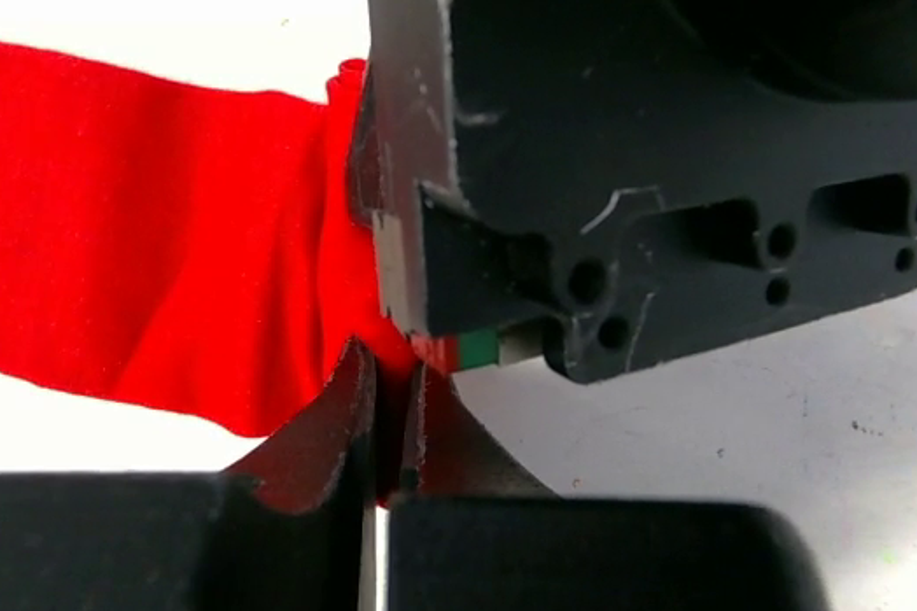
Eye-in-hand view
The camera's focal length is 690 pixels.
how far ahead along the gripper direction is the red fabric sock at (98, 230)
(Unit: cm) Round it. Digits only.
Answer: 3
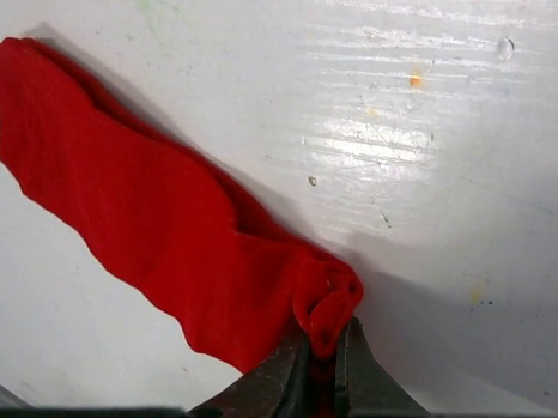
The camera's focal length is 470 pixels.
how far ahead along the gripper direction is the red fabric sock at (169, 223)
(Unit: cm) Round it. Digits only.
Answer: 4
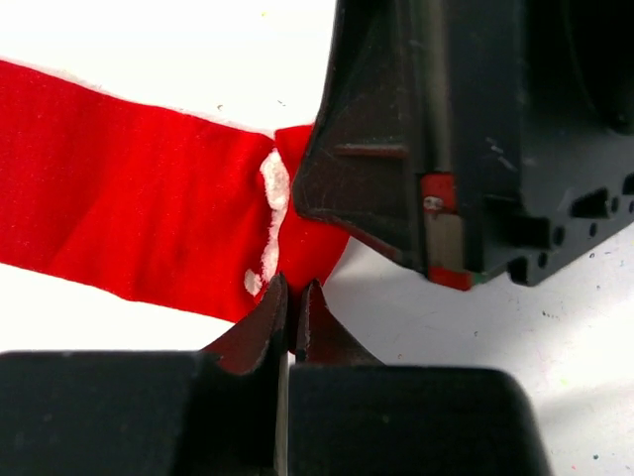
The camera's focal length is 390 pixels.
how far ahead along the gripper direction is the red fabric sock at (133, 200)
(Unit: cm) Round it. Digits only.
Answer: 3
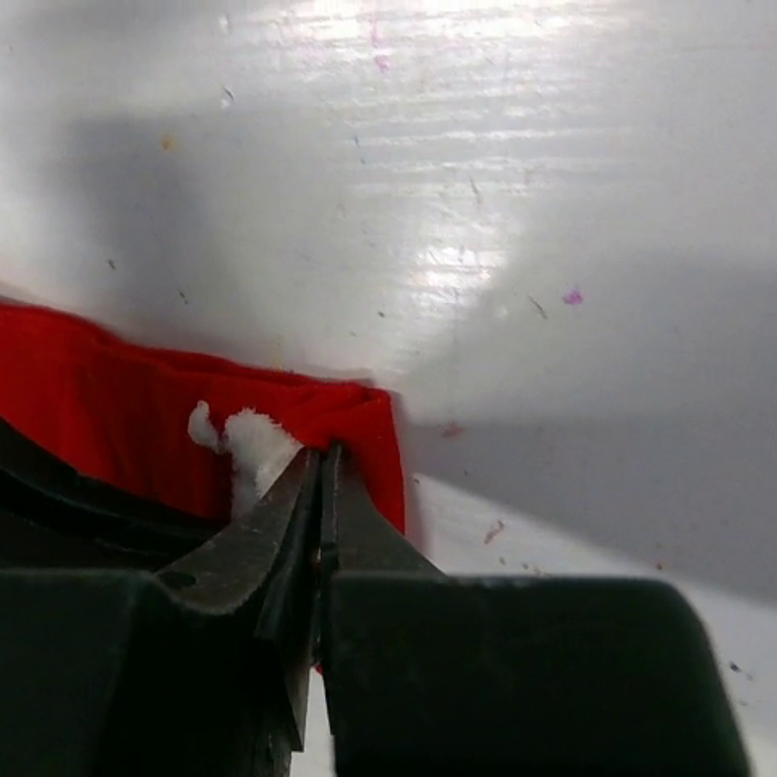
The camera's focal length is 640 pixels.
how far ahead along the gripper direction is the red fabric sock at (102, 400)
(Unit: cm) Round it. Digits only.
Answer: 4
